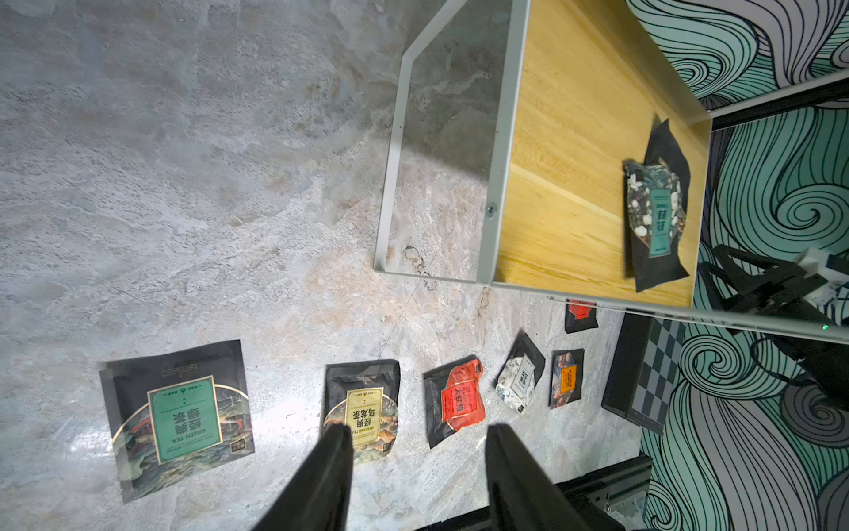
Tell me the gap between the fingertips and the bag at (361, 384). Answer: About 20.8 centimetres
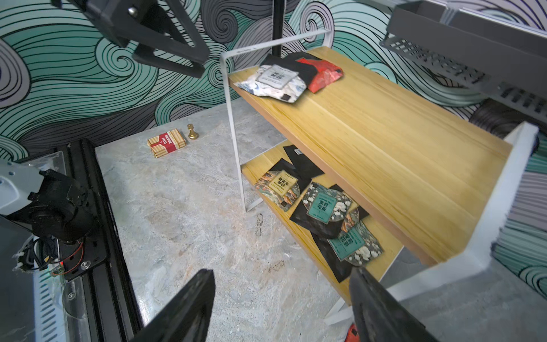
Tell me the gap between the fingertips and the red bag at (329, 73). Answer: About 24.6 centimetres
